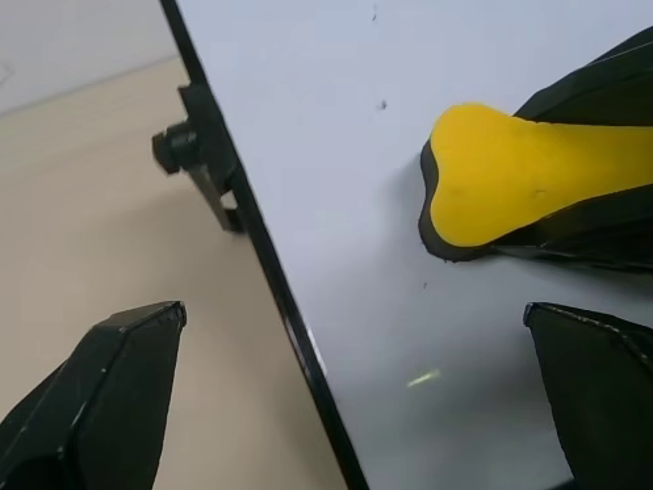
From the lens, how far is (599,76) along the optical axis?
0.381ft

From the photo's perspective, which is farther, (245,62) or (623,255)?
(245,62)

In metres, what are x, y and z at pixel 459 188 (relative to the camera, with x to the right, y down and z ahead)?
(0.030, -0.013, 0.118)

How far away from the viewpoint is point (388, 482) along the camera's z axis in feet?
0.364

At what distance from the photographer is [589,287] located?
5.01 inches

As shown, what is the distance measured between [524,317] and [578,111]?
4.9cm

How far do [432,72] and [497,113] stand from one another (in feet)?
0.098

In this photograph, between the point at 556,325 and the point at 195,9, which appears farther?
the point at 195,9

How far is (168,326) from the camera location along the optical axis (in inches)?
3.73

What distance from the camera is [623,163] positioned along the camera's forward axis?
0.408 ft

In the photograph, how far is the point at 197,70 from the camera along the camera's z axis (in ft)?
0.486

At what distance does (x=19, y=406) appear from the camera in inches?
2.52

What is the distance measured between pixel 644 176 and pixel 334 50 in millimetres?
86

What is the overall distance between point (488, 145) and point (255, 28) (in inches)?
2.99

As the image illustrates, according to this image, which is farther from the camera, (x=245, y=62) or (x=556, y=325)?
(x=245, y=62)

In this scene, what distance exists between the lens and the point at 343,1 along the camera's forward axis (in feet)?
0.503

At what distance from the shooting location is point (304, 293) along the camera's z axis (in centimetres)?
12.6

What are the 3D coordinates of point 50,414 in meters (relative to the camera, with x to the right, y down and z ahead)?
(-0.034, 0.021, 0.061)

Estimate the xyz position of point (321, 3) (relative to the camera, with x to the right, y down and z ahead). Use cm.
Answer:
(-0.2, -7.0, 15.4)

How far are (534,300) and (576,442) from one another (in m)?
0.044

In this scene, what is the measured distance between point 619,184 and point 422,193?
0.046 metres
